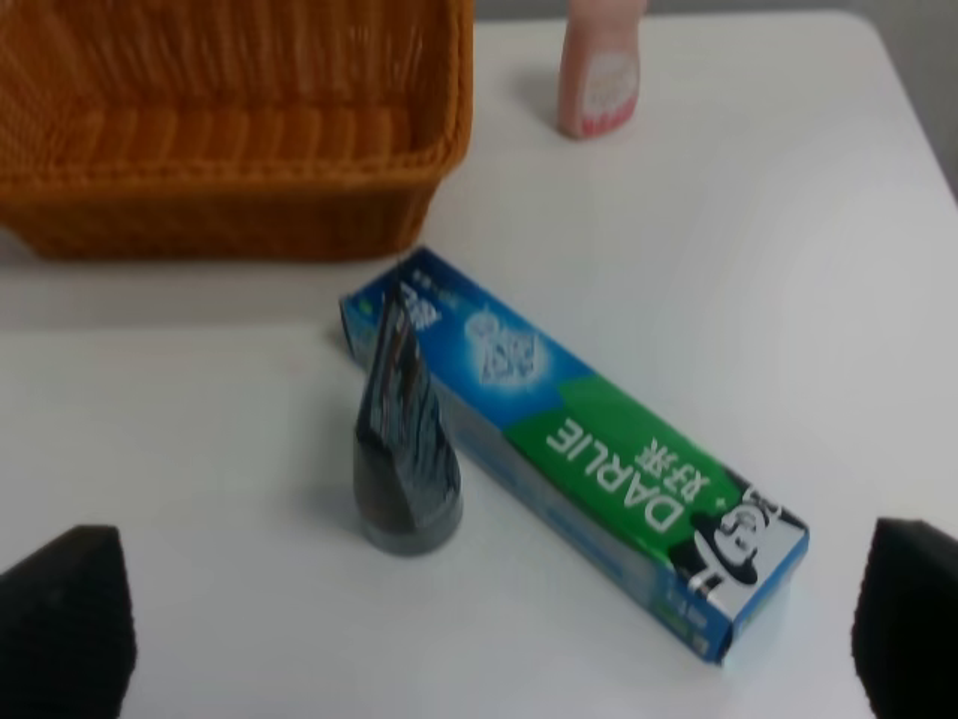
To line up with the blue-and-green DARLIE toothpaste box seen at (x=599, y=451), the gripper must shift right.
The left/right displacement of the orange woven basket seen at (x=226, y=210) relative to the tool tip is 12.3 cm to the left.
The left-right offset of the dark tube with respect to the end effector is 2.5 cm to the left.
